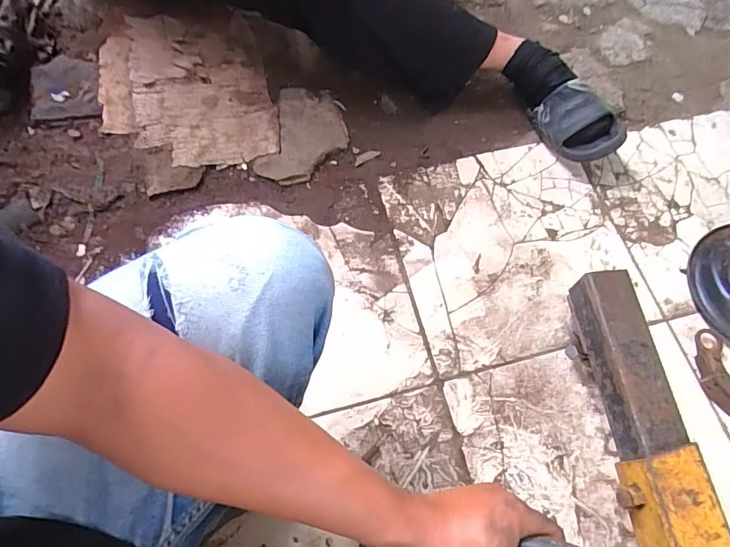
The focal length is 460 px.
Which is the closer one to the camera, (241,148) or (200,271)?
(200,271)

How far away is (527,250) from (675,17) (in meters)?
0.722

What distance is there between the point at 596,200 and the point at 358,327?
0.500m

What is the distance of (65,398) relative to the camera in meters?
0.246

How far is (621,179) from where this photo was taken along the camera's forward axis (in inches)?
33.02

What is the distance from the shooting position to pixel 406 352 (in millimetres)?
707

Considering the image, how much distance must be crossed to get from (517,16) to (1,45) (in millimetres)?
963

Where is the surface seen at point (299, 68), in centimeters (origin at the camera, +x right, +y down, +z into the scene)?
(-12.7, -41.0, 96.1)

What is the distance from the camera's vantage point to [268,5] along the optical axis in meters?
0.896

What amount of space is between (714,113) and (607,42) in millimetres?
266

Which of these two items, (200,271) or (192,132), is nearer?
(200,271)

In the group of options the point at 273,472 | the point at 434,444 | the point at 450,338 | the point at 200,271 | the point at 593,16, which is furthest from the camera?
the point at 593,16

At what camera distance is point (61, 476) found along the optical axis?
30.2 centimetres

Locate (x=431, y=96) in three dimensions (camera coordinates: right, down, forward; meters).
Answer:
(0.136, -0.351, 0.923)

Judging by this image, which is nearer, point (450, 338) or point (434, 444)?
point (434, 444)

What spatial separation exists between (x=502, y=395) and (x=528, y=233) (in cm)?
29.5

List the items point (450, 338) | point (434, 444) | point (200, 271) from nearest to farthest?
point (200, 271) → point (434, 444) → point (450, 338)

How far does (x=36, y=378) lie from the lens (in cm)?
23.6

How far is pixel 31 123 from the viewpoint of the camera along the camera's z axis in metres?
0.840

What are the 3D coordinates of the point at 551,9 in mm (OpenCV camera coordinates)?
(419, -585, 1016)

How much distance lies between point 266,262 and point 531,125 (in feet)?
2.398

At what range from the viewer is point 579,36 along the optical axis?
980 millimetres

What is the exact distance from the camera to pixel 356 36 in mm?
850
